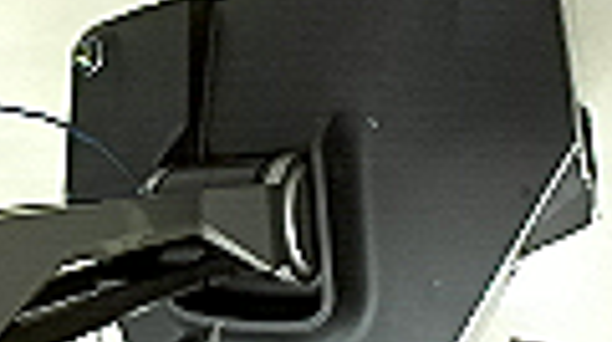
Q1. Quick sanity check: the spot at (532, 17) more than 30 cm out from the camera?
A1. yes

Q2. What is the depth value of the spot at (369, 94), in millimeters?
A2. Roughly 464 mm from the viewpoint.

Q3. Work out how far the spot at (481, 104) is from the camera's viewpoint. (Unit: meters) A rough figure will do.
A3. Looks like 0.42 m.

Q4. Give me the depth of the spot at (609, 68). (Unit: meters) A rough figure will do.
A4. Looks like 0.62 m.

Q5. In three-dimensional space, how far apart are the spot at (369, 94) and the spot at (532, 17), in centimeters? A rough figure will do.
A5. About 16 cm.

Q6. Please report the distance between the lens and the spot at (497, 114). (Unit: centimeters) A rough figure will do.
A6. Roughly 42 cm from the viewpoint.

